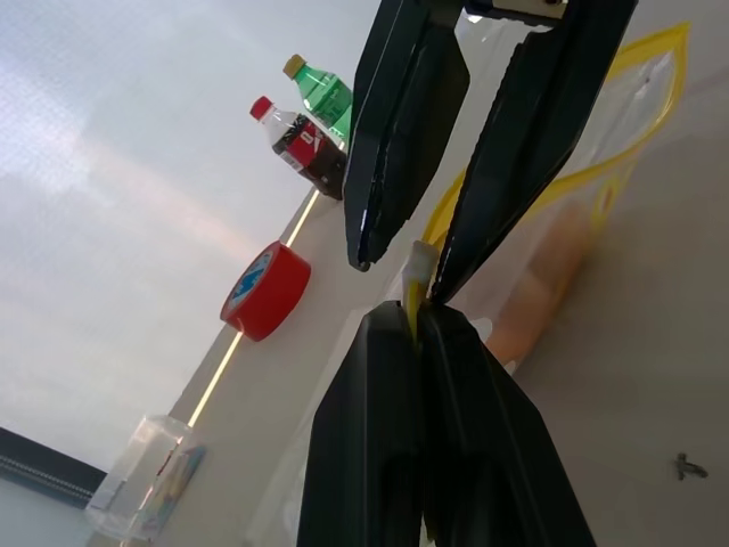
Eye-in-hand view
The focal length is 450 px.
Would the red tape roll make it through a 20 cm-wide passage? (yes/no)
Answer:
yes
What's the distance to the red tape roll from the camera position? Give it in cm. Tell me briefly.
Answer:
Relative to the camera, the red tape roll sits at a depth of 48.1 cm.
